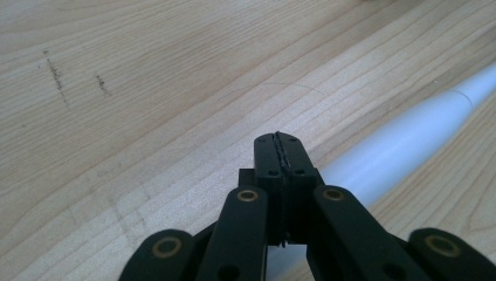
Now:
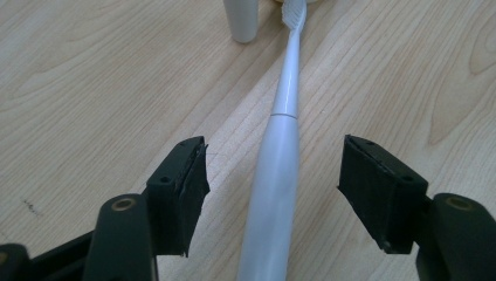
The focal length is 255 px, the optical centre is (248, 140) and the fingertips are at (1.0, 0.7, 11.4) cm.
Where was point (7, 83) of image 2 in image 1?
out of view
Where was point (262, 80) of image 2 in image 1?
[375, 35]
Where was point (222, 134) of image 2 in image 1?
[323, 72]
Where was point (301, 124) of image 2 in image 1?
[410, 87]
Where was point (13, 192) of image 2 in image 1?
[89, 65]
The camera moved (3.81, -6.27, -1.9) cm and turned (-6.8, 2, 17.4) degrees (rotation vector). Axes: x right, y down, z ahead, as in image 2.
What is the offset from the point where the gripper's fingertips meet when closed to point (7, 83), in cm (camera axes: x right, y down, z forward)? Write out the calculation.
Same point in image 1: out of view, so can't triangulate
Estimated depth ≈ 17.2 cm
Right of the camera ≈ -16.4 cm
Down from the camera ≈ -3.9 cm
Offset = (right, down, depth) - fingertips = (-16.4, -3.9, 17.2) - (1.0, 0.7, 11.4) = (-17.4, -4.6, 5.8) cm
Between the fingers? no
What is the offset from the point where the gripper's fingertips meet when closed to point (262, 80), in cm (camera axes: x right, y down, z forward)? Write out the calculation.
Same point in image 1: (375, 35)
Lens distortion: small
With the camera's turn undone = (375, 35) rotated by (6.8, -2, -17.4) degrees = (329, -35)
Disparity in y = -35 - 80 = -115 px
Pixels from centre = -35 - 140 = -175 px
Depth = (focal length * move down - pixels from centre * move ahead) / disparity = (255 * (-6.27) - (-175) * (-1.9)) / (-115) = (-1598.85 - 332.5) / (-115) = -1931.35 / (-115) = 16.8 cm
Right of the camera = (x - centre x) * depth / focal length = (262 - 248) * 16.8 / 255 = 0.9 cm
Down from the camera = (y - centre y) * depth / focal length = (80 - 140) * 16.8 / 255 = -4.0 cm
Offset = (right, down, depth) - fingertips = (0.9, -4.0, 16.8) - (1.0, 0.7, 11.4) = (-0.1, -4.7, 5.4) cm
Between the fingers? no
